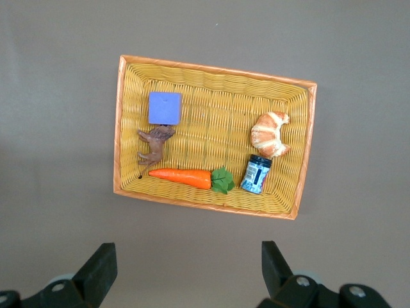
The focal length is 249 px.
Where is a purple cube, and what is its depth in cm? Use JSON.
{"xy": [163, 107], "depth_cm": 49.0}
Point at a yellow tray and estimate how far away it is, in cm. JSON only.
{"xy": [121, 128], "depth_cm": 49.8}
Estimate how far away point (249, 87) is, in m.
0.512
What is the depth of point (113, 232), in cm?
59.3
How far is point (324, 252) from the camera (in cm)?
59.0
